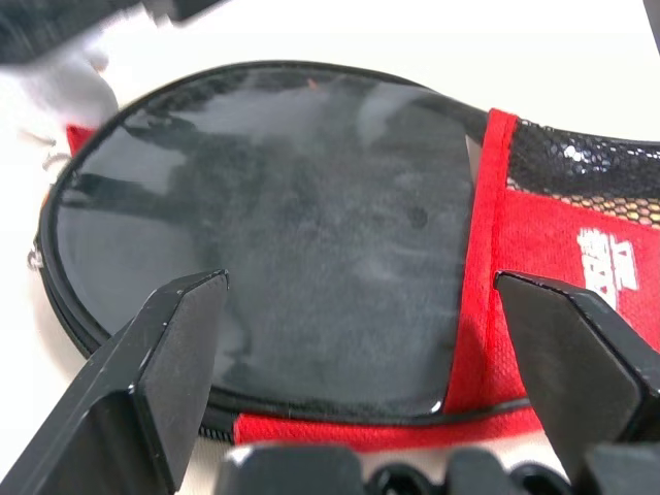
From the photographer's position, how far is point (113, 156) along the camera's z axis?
0.156 meters

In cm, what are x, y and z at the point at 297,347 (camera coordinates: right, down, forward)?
(-0.9, 2.6, 10.9)

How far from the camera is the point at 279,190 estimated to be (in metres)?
0.146

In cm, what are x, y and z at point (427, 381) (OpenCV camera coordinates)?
(2.5, 3.4, 10.6)

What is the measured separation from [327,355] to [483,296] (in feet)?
0.170

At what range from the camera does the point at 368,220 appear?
5.41 inches

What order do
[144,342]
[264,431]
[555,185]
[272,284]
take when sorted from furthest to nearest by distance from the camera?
[555,185] → [272,284] → [264,431] → [144,342]

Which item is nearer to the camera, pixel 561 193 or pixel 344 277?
pixel 344 277

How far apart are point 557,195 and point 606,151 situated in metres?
0.024

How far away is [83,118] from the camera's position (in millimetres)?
193

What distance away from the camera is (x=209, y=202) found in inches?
5.60

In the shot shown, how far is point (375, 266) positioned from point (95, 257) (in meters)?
0.088

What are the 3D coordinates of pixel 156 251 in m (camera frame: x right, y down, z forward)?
(-0.056, 0.000, 0.130)

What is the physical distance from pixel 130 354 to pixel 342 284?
0.227 feet

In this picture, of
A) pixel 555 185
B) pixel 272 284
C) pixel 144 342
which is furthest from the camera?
pixel 555 185

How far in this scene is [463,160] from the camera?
0.507 ft

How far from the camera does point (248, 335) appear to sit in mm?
110

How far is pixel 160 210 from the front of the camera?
0.140 meters

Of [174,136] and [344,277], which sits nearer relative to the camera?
[344,277]

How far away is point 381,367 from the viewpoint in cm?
10.7

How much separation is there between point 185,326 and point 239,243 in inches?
2.38

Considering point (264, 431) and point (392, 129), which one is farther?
point (392, 129)

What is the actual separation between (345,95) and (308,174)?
5.4 cm
